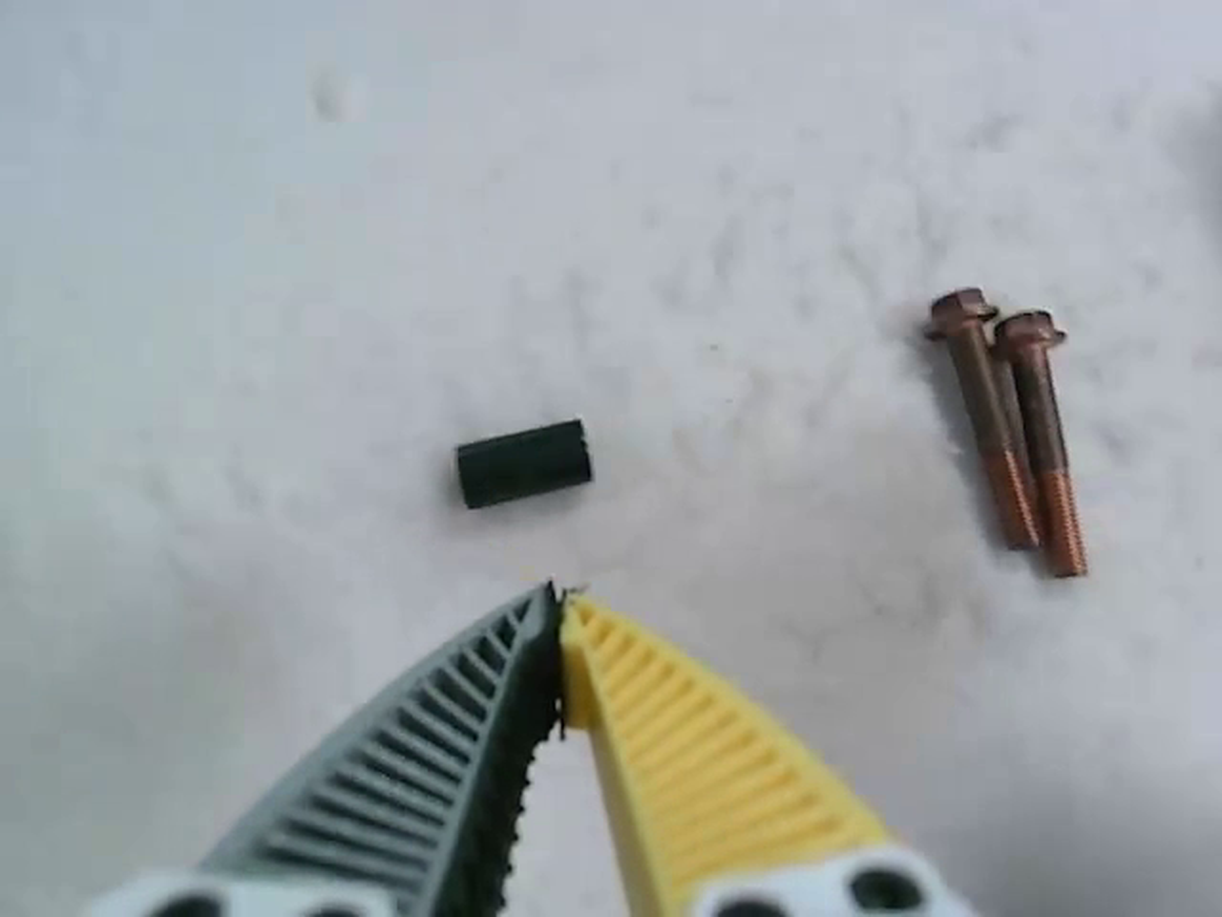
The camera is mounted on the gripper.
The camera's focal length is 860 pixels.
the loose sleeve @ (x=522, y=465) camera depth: 25 centimetres
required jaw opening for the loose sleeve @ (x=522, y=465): 2 centimetres
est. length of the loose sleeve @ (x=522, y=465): 4 centimetres
